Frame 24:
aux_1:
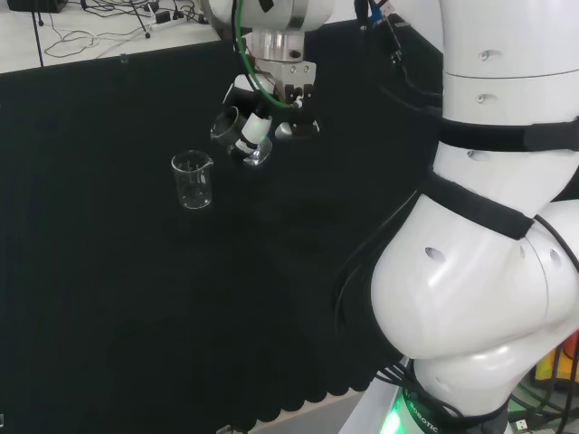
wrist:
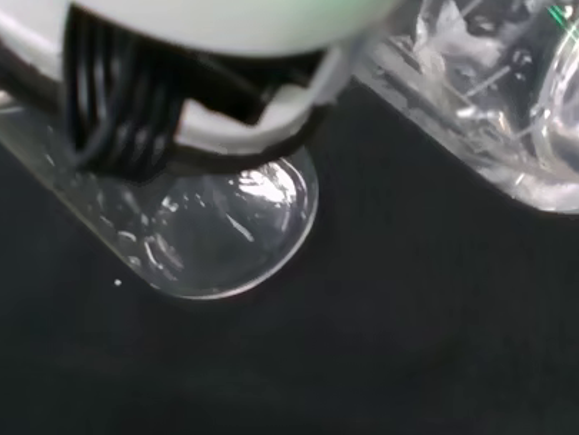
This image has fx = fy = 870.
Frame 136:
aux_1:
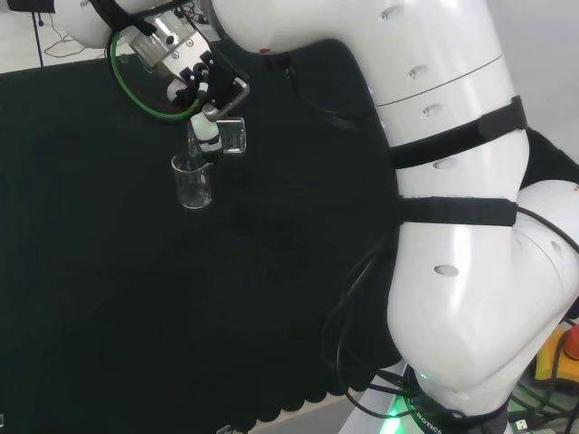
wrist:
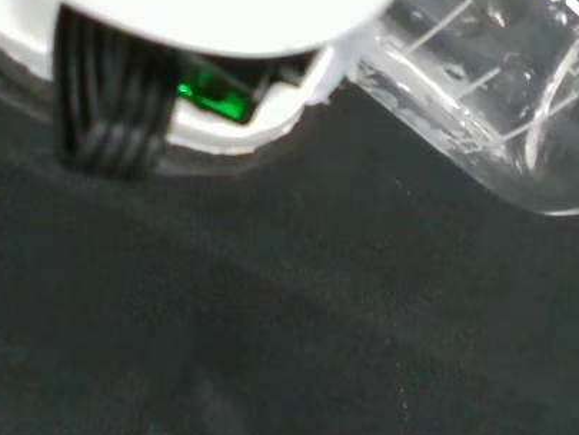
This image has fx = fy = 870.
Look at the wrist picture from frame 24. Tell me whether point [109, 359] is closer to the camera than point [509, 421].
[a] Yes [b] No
[b]
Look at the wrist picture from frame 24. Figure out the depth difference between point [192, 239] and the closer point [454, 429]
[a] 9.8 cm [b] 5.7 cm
[b]
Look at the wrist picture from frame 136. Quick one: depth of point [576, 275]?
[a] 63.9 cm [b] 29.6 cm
[b]
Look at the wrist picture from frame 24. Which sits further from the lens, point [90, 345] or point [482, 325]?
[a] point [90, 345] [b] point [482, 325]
[a]
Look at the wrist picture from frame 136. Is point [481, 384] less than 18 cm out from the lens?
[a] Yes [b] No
[b]
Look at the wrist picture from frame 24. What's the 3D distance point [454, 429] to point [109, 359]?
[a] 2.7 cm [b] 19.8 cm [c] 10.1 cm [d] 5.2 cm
[c]
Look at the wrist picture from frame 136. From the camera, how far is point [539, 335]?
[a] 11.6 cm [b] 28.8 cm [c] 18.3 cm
[b]
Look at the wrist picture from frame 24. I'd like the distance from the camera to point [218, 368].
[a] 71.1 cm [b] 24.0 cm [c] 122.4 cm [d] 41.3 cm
[b]
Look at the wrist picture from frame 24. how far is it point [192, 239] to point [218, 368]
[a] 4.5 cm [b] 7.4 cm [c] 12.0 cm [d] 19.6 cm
[a]
